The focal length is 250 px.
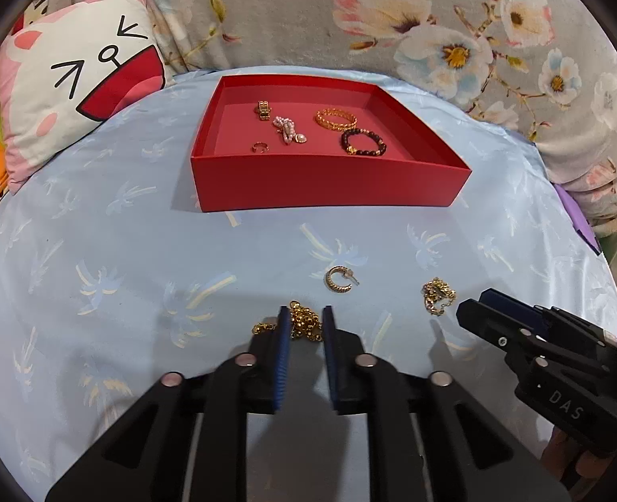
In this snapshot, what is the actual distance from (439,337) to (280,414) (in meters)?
0.108

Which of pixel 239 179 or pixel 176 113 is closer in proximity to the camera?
pixel 239 179

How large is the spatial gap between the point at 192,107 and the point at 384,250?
1.091 ft

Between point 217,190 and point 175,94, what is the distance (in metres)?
0.292

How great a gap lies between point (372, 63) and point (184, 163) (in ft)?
1.380

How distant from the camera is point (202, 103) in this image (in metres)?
0.298

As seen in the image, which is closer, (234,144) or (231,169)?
(231,169)

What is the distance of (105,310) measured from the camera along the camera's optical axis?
0.368 ft

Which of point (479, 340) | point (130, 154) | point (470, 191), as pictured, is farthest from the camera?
point (470, 191)

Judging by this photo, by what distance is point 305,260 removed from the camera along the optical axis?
0.161 m

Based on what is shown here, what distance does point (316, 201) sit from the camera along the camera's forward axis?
0.619 feet

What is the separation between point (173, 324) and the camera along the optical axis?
119 mm

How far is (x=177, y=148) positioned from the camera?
8.86 inches

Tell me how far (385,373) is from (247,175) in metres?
0.140

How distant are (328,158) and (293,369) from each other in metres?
0.131

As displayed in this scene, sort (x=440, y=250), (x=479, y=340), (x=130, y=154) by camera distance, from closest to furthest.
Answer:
(x=479, y=340), (x=440, y=250), (x=130, y=154)

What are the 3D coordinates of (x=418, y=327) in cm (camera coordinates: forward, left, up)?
(14.0, -7.0, -4.9)

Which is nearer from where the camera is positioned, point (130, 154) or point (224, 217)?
point (224, 217)

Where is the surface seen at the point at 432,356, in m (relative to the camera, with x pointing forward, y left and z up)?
(0.129, -0.077, -0.065)

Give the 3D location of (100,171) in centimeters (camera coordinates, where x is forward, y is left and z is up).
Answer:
(18.9, 23.1, 8.7)

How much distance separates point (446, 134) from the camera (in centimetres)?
33.0

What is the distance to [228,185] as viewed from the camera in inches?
6.26

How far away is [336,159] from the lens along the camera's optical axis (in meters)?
0.158
